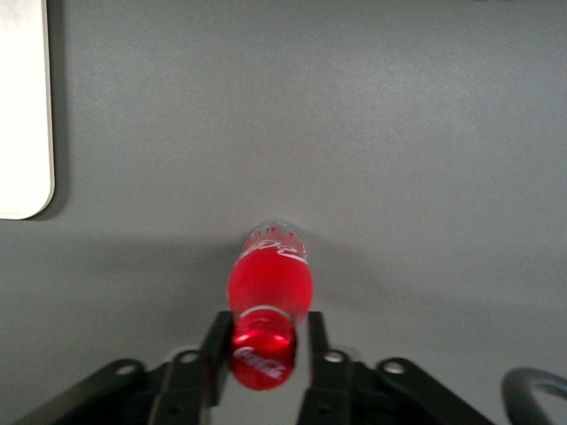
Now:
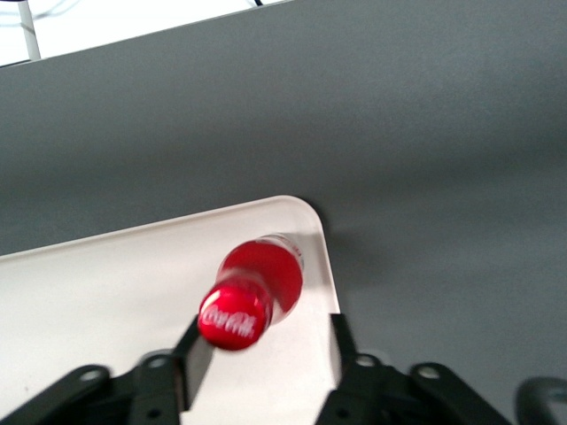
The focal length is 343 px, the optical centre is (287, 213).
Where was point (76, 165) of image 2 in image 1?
out of view
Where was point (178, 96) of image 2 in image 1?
out of view
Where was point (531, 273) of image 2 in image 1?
[254, 53]
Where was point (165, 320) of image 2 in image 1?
out of view
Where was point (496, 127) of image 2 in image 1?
out of view
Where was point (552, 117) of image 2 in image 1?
out of view
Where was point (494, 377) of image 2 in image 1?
[191, 150]
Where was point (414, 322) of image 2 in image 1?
[125, 74]
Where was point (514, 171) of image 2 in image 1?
out of view
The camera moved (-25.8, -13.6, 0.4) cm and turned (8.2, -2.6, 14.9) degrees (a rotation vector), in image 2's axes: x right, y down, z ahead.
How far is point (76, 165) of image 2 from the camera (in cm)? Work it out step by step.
Match in image 1: out of view, so can't triangulate
Estimated depth ≈ 32.6 cm
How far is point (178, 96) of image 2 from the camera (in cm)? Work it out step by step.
Match in image 1: out of view, so can't triangulate
Estimated depth ≈ 32.3 cm
